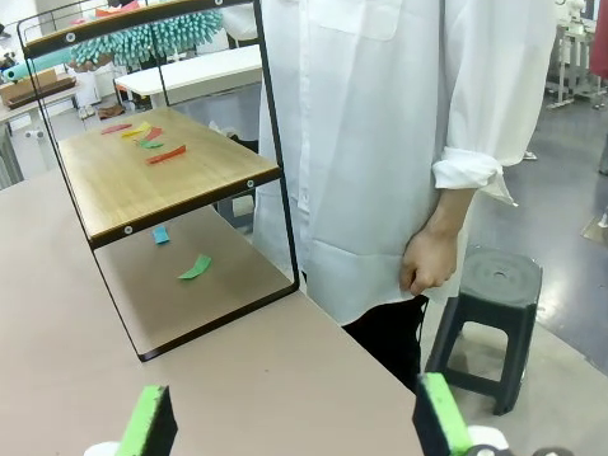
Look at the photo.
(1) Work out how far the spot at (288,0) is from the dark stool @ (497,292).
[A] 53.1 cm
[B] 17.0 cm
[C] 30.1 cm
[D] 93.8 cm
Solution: D
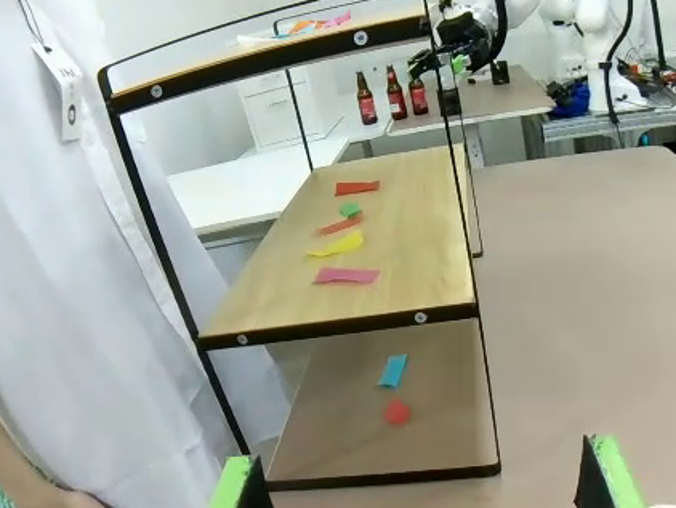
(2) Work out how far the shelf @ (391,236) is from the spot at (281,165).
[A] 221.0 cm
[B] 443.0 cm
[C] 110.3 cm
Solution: C
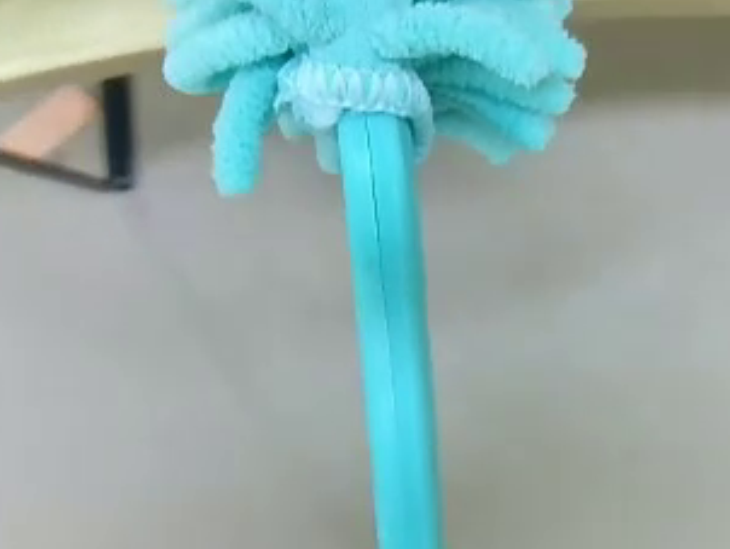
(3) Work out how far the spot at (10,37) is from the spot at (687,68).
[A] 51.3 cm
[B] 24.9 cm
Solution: B
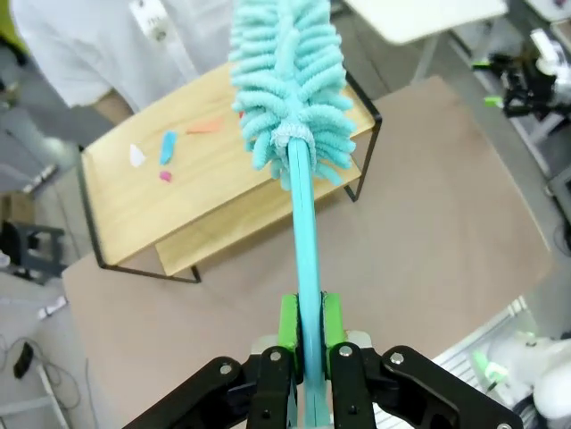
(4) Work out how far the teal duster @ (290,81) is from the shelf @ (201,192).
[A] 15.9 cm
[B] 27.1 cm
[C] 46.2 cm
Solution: B
